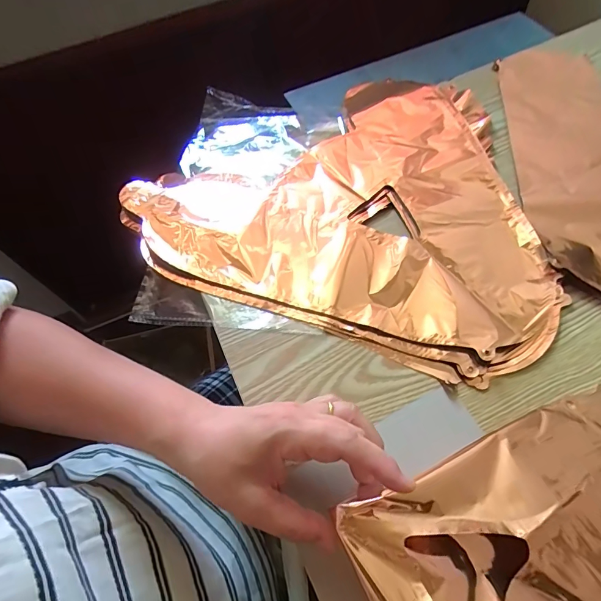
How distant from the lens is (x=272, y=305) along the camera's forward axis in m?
0.37

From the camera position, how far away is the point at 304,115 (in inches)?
19.19

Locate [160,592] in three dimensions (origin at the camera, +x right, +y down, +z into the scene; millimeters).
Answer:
(-95, 198, 267)

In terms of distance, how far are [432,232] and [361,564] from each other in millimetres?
296

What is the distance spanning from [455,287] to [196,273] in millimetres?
247

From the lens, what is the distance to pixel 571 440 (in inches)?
11.48

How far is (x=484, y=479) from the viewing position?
257 millimetres

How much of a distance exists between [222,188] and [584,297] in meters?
0.38

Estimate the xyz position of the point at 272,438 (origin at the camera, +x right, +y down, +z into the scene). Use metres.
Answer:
(-0.016, 0.079, 0.225)

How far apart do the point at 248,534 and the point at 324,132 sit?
0.47 meters

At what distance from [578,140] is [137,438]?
21.83 inches

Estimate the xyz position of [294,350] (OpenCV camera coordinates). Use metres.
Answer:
(-0.006, 0.045, 0.349)

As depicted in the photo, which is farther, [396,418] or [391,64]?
[391,64]

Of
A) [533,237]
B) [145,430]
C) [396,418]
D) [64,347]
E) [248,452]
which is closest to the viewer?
[248,452]

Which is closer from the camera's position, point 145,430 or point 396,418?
point 145,430

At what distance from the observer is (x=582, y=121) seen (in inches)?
18.84

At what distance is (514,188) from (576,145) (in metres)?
0.11

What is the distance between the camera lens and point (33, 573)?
19.1 centimetres

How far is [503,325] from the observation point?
1.113 feet

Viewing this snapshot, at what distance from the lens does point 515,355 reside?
1.091ft

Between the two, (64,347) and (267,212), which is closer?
(64,347)

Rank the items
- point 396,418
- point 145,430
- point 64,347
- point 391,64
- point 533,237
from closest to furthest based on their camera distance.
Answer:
point 145,430 → point 64,347 → point 396,418 → point 533,237 → point 391,64

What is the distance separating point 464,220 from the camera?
402 millimetres
